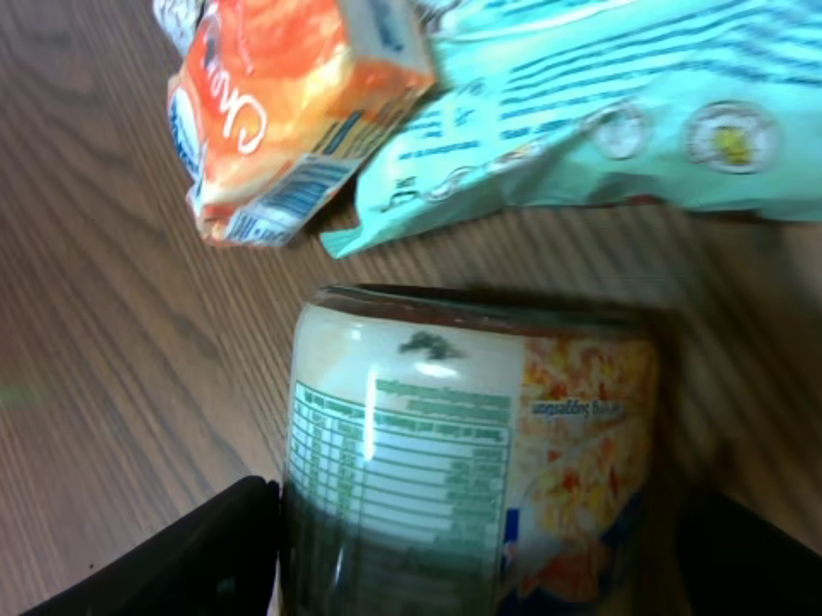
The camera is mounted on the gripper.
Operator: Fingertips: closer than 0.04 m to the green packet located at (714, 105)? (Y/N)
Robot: N
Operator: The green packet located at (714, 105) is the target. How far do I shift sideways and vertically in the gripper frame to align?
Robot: 0.035 m right, 0.064 m up
